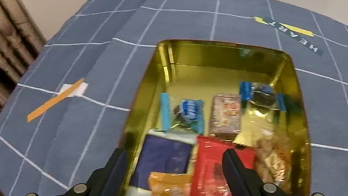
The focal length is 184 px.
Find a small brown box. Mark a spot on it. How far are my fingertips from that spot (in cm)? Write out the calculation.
Where the fingertips would meet: pixel (174, 152), depth ≈ 13.1 cm
Small brown box: pixel (224, 117), depth ≈ 19.1 cm
Ahead = object depth − fingertip depth = 19.1 − 13.1 = 6.0 cm
Right of the fingertips ≈ 5.4 cm
Down from the fingertips ≈ -2.1 cm
Total distance = √(ahead² + right² + down²) = √(6.0² + 5.4² + (-2.1)²) = 8.3 cm
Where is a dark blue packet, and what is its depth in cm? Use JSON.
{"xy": [163, 155], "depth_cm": 18.3}
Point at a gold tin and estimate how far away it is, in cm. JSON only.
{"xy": [299, 93], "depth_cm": 16.7}
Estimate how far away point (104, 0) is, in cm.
45.0
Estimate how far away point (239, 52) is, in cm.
22.3
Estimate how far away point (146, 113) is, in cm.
21.5
